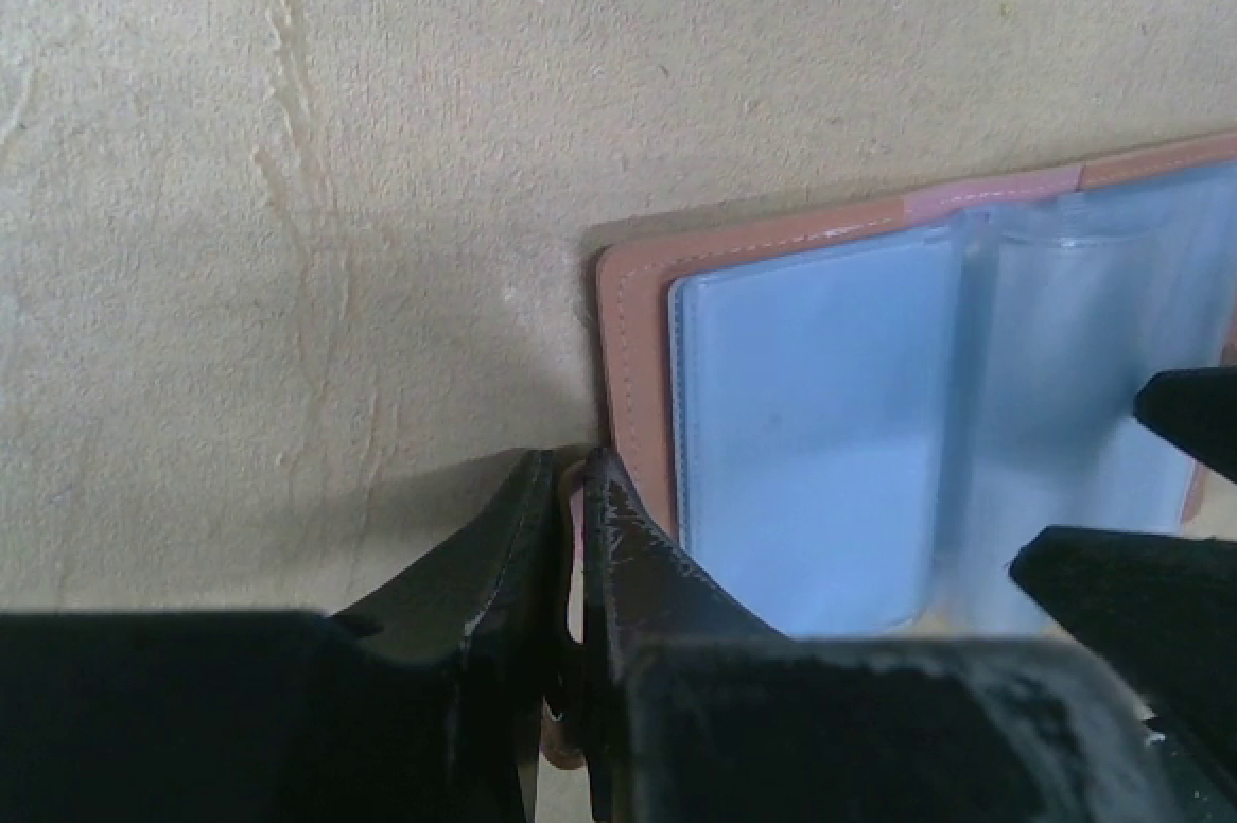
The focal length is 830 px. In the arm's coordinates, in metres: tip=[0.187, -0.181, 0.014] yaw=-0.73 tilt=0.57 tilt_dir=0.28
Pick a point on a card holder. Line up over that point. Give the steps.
Card holder: pixel (900, 404)
Where the gripper would land: (565, 455)
Offset right in the image ≈ 0.069 m
Offset up in the image ≈ 0.003 m
Image right, in the arm's axes = (cos(yaw), sin(yaw)) = (cos(-0.73), sin(-0.73)) = (0.745, -0.667)
Image up, in the arm's axes = (-sin(yaw), cos(yaw)) = (0.667, 0.745)
Move = offset right · image right + offset up · image up = 0.069 · (0.745, -0.667) + 0.003 · (0.667, 0.745) = (0.053, -0.044) m
New position = tip + move = (0.187, -0.181) + (0.053, -0.044) = (0.240, -0.225) m
Length of the move = √(0.053² + (-0.044)²) = 0.069 m
Lined up already (within 0.02 m)? 0.069 ≥ 0.02, so no
